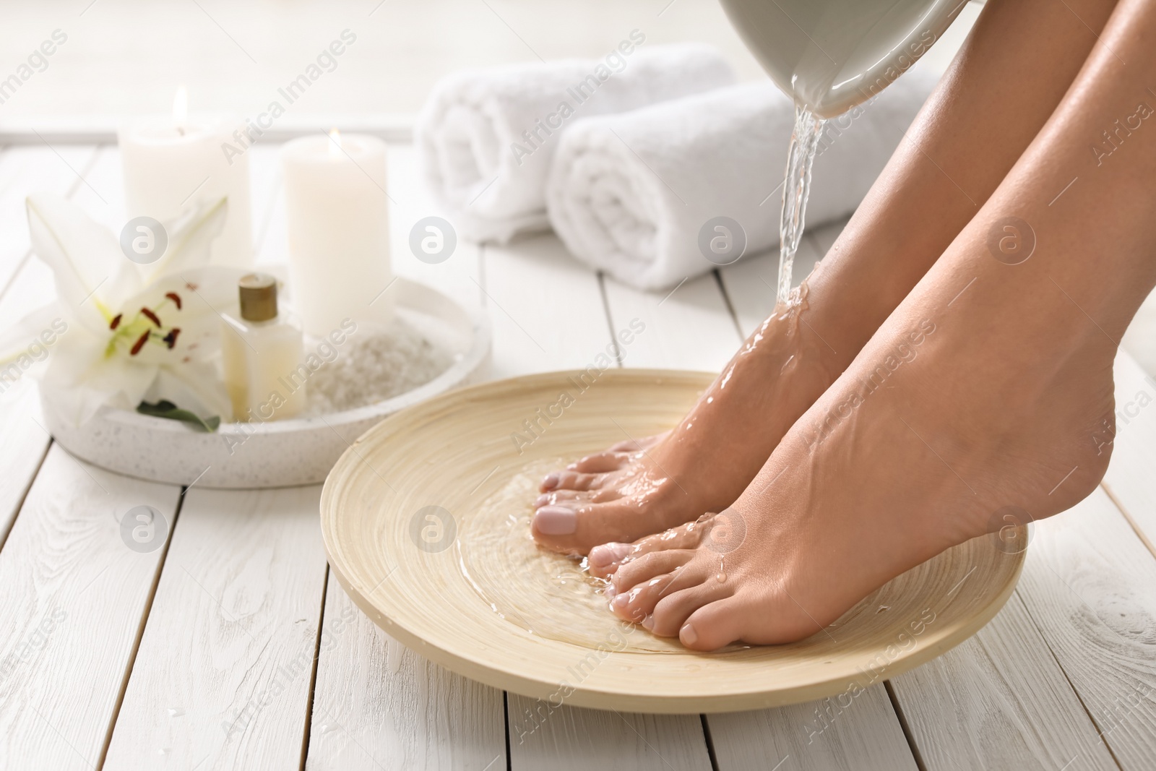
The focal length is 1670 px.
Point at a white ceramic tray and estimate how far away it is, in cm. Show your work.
Pixel: (281, 437)
Edges: (69, 451), (489, 347)
Apparent size = √((489 − 69)² + (451 − 347)²) = 433 px
Real size ≈ 21.6 cm
Depth = focal length × real size ÷ apparent size = 1670 × 21.6 ÷ 433 = 83.3 cm
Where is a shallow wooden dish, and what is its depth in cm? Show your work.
Pixel: (535, 665)
Edges: (327, 491), (969, 636)
Apparent size = √((969 − 327)² + (636 − 491)²) = 658 px
Real size ≈ 27.5 cm
Depth = focal length × real size ÷ apparent size = 1670 × 27.5 ÷ 658 = 69.8 cm
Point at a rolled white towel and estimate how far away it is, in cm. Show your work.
Pixel: (710, 175)
Edges: (550, 217), (925, 100)
Apparent size = √((925 − 550)² + (217 − 100)²) = 393 px
Real size ≈ 25.9 cm
Depth = focal length × real size ÷ apparent size = 1670 × 25.9 ÷ 393 = 110.1 cm
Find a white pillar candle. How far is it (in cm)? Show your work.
Pixel: (337, 229)
Edges: (332, 132), (339, 326)
Apparent size = √((339 − 332)² + (326 − 132)²) = 194 px
Real size ≈ 10.8 cm
Depth = focal length × real size ÷ apparent size = 1670 × 10.8 ÷ 194 = 93.0 cm
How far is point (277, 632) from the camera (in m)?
0.73
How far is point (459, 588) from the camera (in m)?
0.72
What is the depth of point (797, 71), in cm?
69.5
